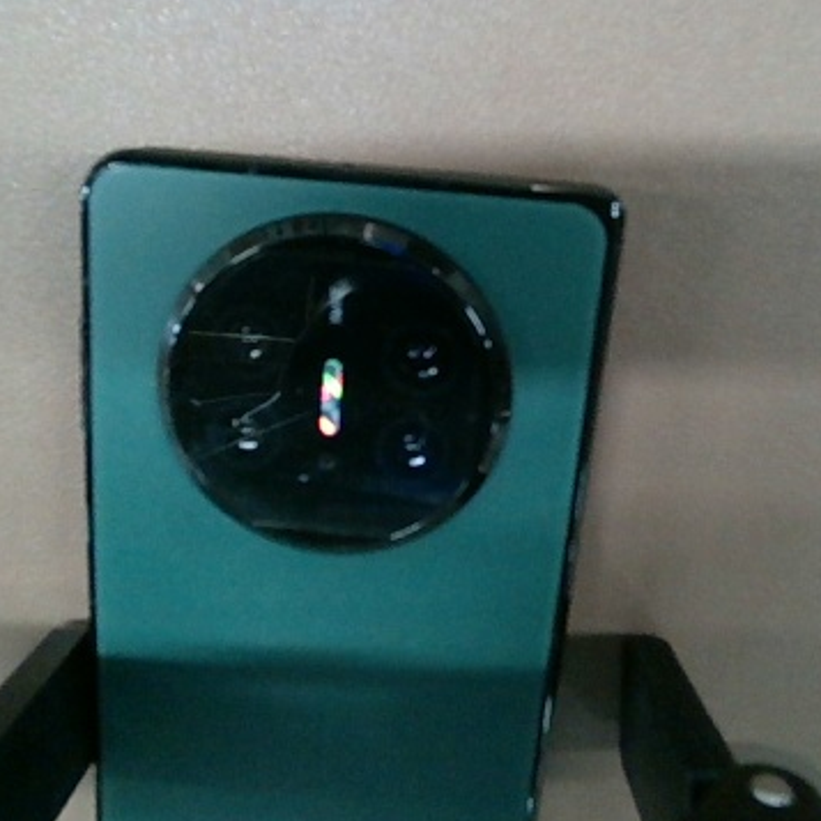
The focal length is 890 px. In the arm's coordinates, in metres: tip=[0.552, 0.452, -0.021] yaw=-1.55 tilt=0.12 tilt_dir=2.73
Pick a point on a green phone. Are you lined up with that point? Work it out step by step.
Green phone: at (339, 536)
Where the gripper would land: (365, 656)
Gap right in the picture ~ 0.001 m
Gap up in the picture ~ 0.040 m
Picture right, in the arm's axes = (cos(yaw), sin(yaw)) = (cos(-1.55), sin(-1.55)) = (0.021, -1.000)
Picture up, in the arm's axes = (-sin(yaw), cos(yaw)) = (1.000, 0.021)
Move = gap right * picture right + gap up * picture up = 0.001 * (0.021, -1.000) + 0.040 * (1.000, 0.021) = (0.040, 0.000) m
New position = tip + move = (0.552, 0.452) + (0.040, 0.000) = (0.592, 0.452) m
Length of the move = sqrt(0.040**2 + 0.000**2) = 0.040 m
Lined up (within 0.02 m)? 0.040 >= 0.02, so no
